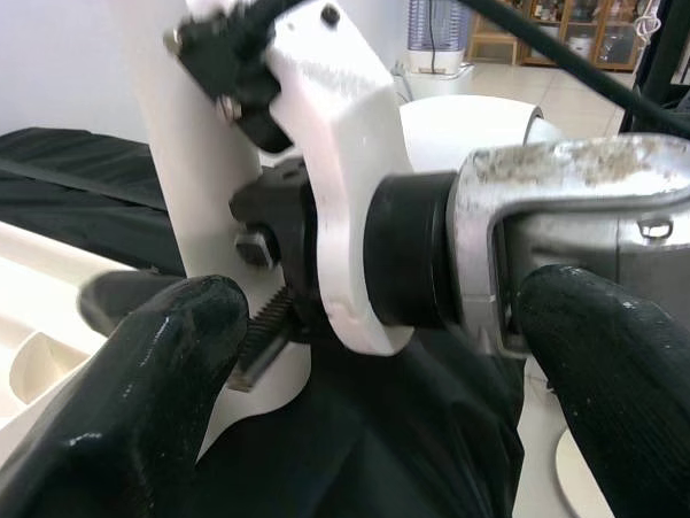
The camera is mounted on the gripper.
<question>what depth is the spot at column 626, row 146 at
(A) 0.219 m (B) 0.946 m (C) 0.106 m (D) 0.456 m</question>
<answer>C</answer>
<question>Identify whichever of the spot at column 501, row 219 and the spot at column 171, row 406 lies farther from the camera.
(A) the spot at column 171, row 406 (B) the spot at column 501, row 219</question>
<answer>B</answer>
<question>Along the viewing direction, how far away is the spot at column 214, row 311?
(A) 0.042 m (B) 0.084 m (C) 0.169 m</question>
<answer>B</answer>
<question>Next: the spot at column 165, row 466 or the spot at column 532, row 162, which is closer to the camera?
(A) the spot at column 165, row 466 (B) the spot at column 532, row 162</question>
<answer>A</answer>
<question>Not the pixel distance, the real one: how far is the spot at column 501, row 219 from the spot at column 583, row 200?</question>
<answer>0.018 m</answer>
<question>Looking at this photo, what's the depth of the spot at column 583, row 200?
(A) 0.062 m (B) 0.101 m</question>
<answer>B</answer>
